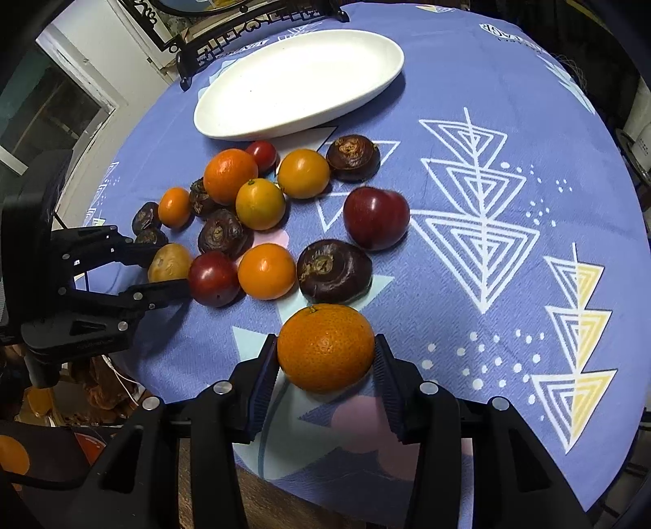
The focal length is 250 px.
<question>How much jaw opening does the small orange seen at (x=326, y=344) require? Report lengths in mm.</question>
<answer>Approximately 42 millimeters.</answer>
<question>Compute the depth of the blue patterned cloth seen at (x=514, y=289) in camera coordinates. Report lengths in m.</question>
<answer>Approximately 0.128 meters.</answer>
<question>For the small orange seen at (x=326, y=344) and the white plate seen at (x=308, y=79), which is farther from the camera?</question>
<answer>The white plate.</answer>
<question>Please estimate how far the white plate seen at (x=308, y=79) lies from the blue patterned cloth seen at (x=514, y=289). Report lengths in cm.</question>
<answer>Approximately 30.2 centimeters.</answer>
